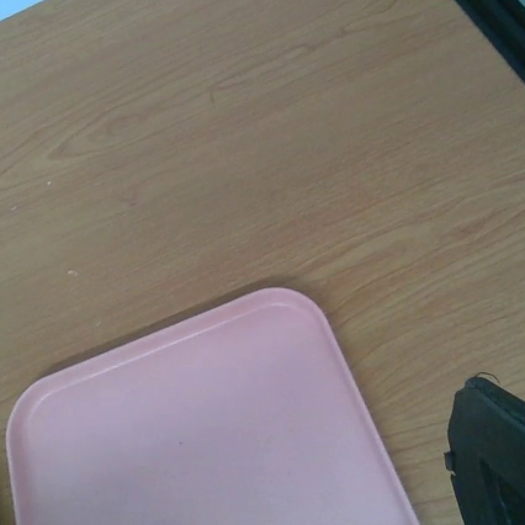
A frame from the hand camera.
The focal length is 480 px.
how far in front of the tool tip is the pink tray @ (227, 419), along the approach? Around 14.5 centimeters
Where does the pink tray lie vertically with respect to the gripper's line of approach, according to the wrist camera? 16.3 centimeters down
